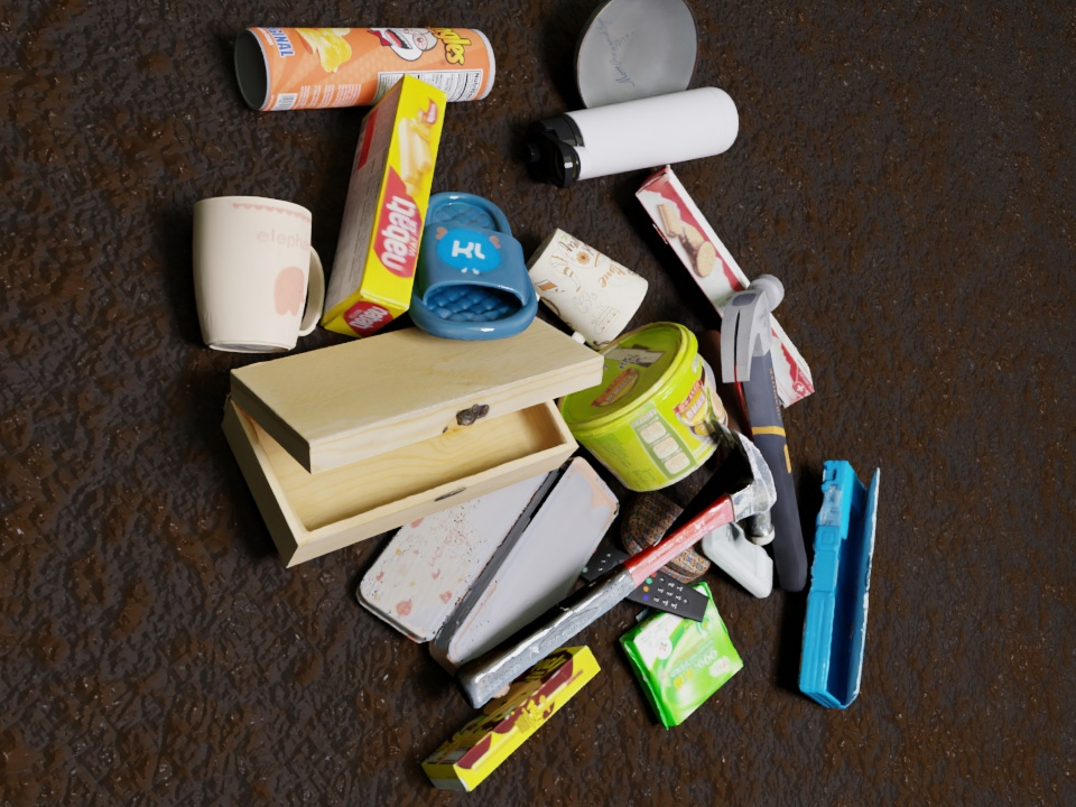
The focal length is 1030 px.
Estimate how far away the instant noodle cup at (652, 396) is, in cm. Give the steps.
Edge pixels: (580, 444), (705, 361)
Physical size ~ 13.6 cm
Size in pixels = sqrt((705 - 580)**2 + (444 - 361)**2) = 150 px
Depth = focal length * physical size / size in pixels = 1030 * 13.6 / 150 = 93.4 cm
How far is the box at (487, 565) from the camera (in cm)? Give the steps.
Edge pixels: (386, 623), (601, 477)
Physical size ~ 21.8 cm
Size in pixels = sqrt((601 - 386)**2 + (623 - 477)**2) = 260 px
Depth = focal length * physical size / size in pixels = 1030 * 21.8 / 260 = 86.4 cm
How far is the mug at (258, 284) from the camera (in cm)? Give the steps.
Edge pixels: (258, 196), (258, 353)
Physical size ~ 11.8 cm
Size in pixels = 353 - 196 = 157 px
Depth = focal length * physical size / size in pixels = 1030 * 11.8 / 157 = 77.4 cm
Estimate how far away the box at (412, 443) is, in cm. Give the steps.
Edge pixels: (246, 484), (600, 354)
Physical size ~ 28.8 cm
Size in pixels = sqrt((600 - 246)**2 + (484 - 354)**2) = 377 px
Depth = focal length * physical size / size in pixels = 1030 * 28.8 / 377 = 78.7 cm
